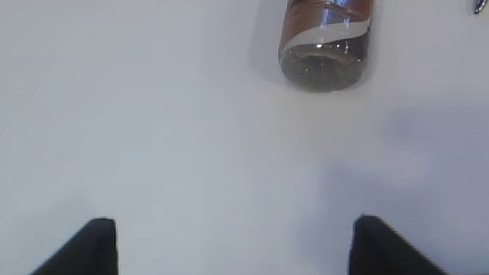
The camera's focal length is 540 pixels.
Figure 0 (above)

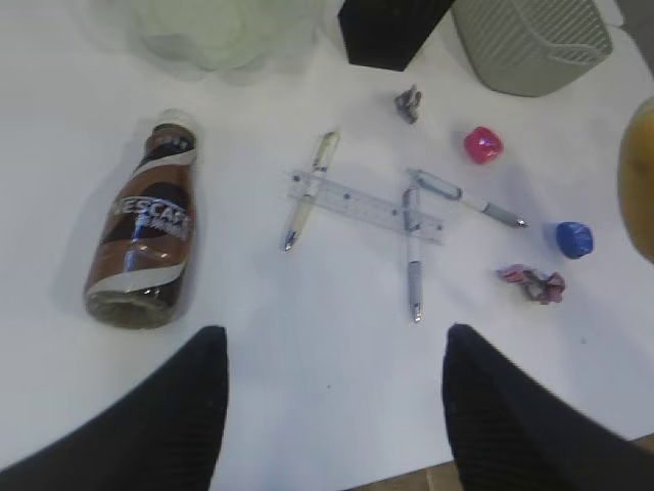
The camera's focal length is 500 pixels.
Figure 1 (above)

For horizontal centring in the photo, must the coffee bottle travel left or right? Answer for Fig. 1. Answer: right
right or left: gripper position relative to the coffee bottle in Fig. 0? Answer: left
